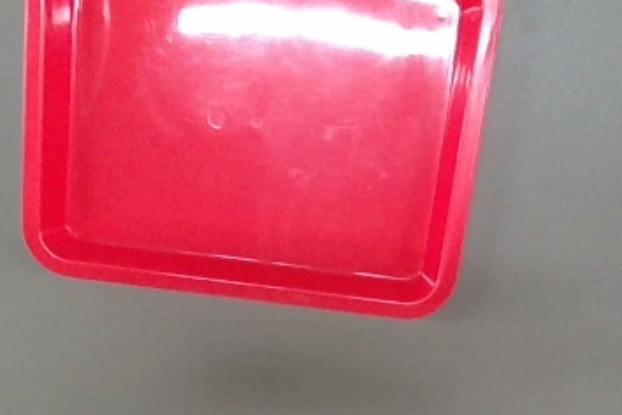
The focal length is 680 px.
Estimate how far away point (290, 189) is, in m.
0.533
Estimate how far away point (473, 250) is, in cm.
54.3
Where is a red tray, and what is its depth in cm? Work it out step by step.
Pixel: (255, 97)
Edge pixels: (25, 82), (478, 141)
Apparent size = sqrt((478 - 25)**2 + (141 - 82)**2) = 457 px
Real size ~ 33.0 cm
Distance = focal length * real size / apparent size = 680 * 33.0 / 457 = 49.1 cm
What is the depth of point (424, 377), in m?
0.569
